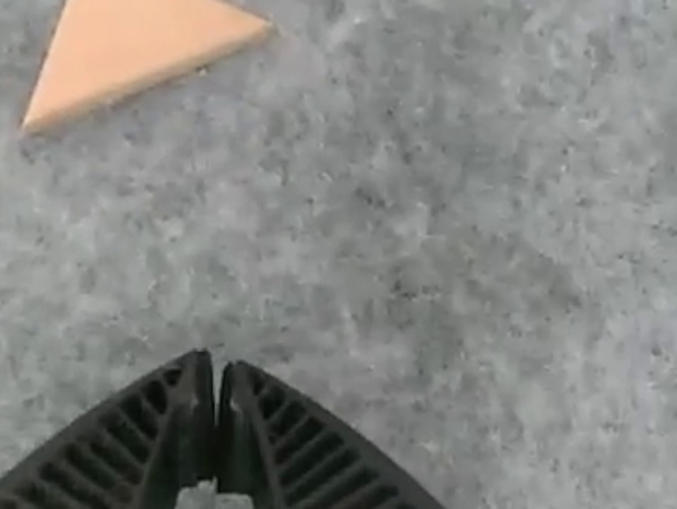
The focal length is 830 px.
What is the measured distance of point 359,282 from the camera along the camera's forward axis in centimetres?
15.5

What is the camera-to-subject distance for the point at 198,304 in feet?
0.470

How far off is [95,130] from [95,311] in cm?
3.1

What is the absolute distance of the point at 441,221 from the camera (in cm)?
16.3

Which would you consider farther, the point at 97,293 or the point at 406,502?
the point at 97,293

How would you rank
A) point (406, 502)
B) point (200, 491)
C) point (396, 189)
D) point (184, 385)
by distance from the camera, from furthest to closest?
point (396, 189), point (200, 491), point (184, 385), point (406, 502)

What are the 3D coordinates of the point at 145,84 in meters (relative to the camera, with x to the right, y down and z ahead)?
(-0.034, -0.030, 0.143)

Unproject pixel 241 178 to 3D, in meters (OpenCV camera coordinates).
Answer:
(-0.017, -0.014, 0.149)

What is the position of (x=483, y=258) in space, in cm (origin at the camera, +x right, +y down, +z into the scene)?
(2.8, 0.1, 16.6)

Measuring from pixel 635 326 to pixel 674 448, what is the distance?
0.026 metres

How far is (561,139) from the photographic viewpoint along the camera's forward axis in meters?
0.175

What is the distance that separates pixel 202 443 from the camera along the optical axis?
11.9cm

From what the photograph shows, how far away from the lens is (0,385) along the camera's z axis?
13.0 cm

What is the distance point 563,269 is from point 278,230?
2.39 inches

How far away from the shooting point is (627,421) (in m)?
0.174

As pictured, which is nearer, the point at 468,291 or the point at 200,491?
the point at 200,491

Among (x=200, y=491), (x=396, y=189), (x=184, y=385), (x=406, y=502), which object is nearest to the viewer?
(x=406, y=502)

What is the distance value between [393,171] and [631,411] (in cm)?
7.0

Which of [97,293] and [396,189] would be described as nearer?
[97,293]

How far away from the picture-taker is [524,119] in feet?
0.566

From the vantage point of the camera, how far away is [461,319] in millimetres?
162

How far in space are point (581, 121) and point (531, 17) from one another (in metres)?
0.024

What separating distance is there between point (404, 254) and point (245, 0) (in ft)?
0.183
